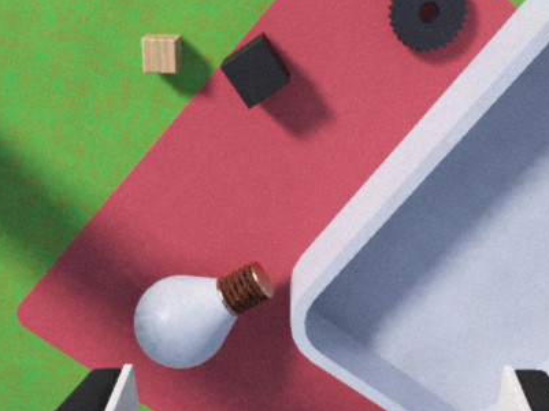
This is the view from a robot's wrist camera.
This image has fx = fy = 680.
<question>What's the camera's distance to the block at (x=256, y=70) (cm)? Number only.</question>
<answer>36.3</answer>
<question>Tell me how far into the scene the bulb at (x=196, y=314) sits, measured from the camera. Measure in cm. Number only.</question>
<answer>39.4</answer>
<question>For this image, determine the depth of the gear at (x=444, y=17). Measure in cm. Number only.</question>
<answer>36.8</answer>
